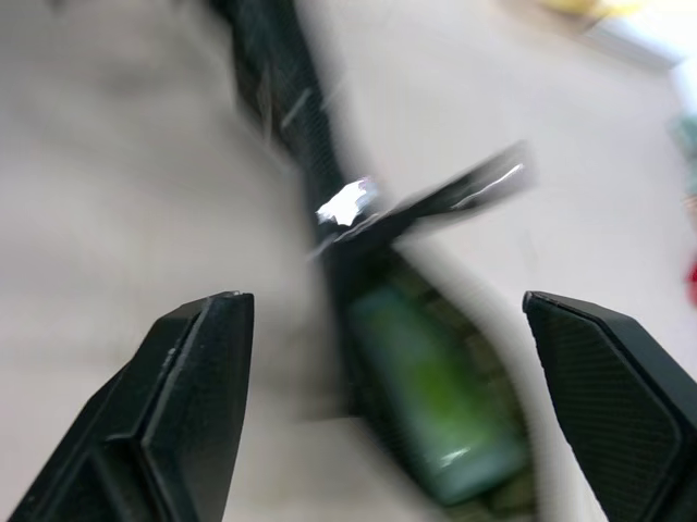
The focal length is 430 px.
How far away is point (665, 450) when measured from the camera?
0.059 metres

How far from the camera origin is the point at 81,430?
58mm

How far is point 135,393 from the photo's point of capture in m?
0.060

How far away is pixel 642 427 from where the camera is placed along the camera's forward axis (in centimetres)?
6.3

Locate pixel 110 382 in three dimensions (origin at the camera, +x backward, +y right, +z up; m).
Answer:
(-0.063, -0.035, -0.018)

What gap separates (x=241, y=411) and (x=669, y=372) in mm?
76

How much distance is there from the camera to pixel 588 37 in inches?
20.24

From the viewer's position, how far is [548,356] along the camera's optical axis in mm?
93

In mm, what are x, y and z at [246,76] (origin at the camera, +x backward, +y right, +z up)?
(-181, -41, 78)

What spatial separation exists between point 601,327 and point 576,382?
0.014m

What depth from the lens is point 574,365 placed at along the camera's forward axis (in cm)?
8.2

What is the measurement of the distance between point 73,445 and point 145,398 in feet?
0.035

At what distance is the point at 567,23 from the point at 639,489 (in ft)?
1.831

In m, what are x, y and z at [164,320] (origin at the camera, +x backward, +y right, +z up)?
(-0.075, -0.031, -0.010)

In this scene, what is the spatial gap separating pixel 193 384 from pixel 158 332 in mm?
12

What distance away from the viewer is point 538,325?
0.320 ft

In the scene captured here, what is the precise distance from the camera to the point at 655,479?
61 millimetres
